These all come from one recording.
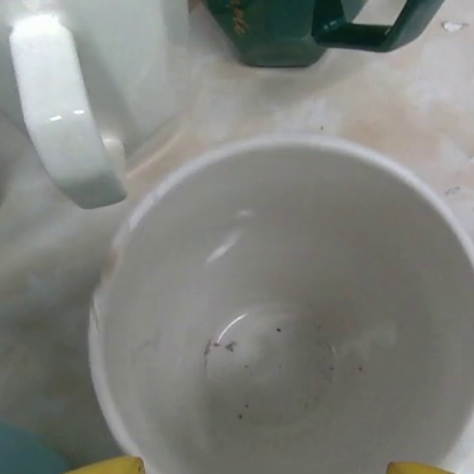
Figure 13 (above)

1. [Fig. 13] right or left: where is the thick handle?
left
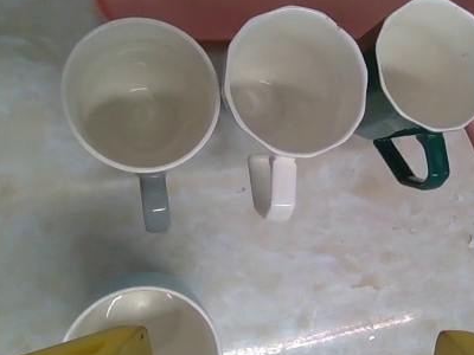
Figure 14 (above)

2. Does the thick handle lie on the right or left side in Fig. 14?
right
